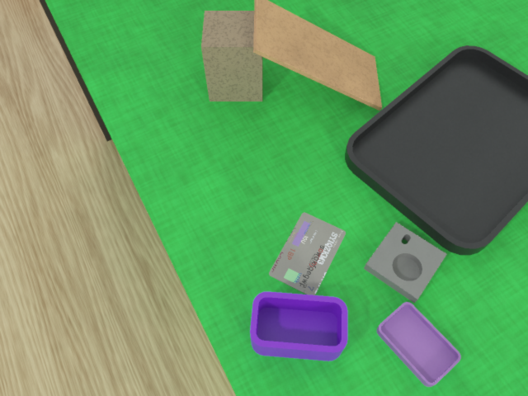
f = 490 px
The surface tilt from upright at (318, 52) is 58 deg.
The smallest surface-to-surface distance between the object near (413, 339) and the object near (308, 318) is 0.03 meters.
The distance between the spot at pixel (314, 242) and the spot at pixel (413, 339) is 0.14 meters.
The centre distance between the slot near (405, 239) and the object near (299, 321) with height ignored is 0.15 meters.
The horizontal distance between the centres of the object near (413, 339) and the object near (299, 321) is 0.12 meters.
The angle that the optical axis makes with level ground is 61 deg.
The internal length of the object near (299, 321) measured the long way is 0.08 meters.
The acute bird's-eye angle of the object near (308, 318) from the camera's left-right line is 5 deg.
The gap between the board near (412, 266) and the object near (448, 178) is 0.01 meters.
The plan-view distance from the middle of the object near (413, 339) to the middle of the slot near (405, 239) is 0.11 meters.
